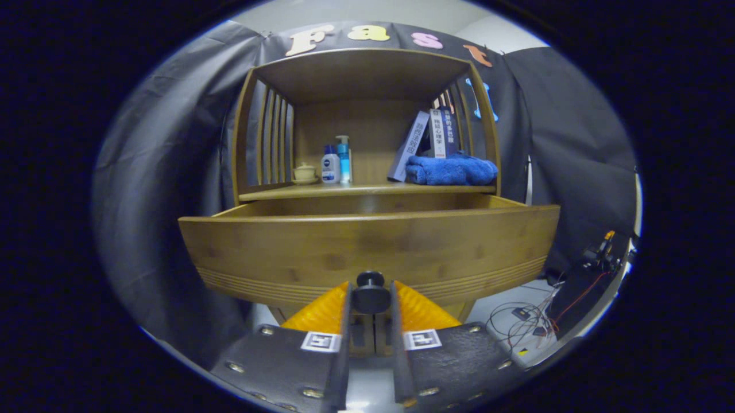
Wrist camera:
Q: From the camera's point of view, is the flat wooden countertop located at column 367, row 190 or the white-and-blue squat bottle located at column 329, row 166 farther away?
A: The white-and-blue squat bottle is farther.
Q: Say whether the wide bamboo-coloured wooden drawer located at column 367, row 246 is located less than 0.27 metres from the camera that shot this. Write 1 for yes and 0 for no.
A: 1
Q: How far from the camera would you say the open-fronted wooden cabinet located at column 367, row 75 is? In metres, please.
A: It's roughly 0.397 metres from the lens.
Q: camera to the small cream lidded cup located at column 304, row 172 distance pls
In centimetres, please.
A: 54.4 centimetres.
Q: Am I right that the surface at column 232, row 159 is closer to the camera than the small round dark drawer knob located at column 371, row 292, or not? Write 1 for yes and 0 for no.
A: 0
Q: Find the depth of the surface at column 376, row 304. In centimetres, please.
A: Close to 12.3 centimetres.
